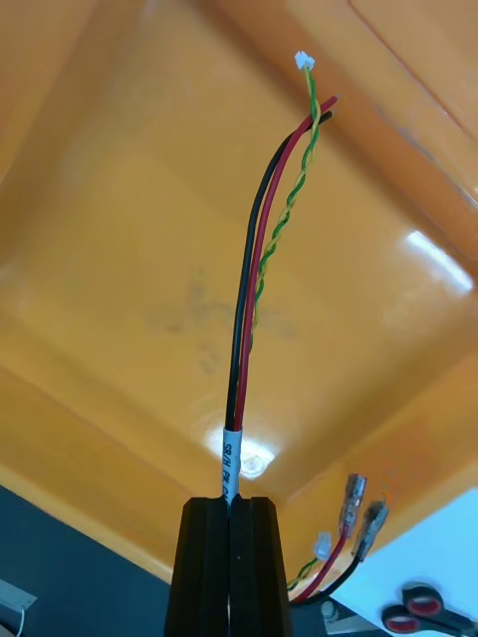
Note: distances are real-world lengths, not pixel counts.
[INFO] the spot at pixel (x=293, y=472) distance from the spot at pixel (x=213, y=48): 0.289 metres.
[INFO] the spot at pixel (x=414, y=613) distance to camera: 0.359 metres.
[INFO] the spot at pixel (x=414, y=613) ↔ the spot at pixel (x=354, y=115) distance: 0.423 metres.
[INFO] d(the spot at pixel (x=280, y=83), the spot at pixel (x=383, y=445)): 0.242 metres.
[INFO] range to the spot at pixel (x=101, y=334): 0.270 metres.
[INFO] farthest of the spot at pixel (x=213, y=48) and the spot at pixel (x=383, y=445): The spot at pixel (x=383, y=445).
